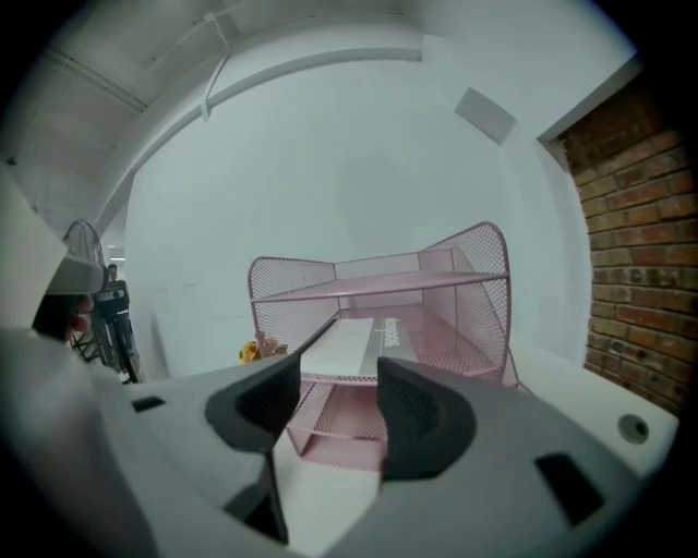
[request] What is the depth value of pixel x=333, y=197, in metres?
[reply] 0.482 metres
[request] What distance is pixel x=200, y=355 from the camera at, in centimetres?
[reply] 60.1 centimetres
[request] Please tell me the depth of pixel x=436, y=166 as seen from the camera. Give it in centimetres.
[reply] 43.7 centimetres
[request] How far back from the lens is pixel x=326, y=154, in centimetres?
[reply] 47.9 centimetres
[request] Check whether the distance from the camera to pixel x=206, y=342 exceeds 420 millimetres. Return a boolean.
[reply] true
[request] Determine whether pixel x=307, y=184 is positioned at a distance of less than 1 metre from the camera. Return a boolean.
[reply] true
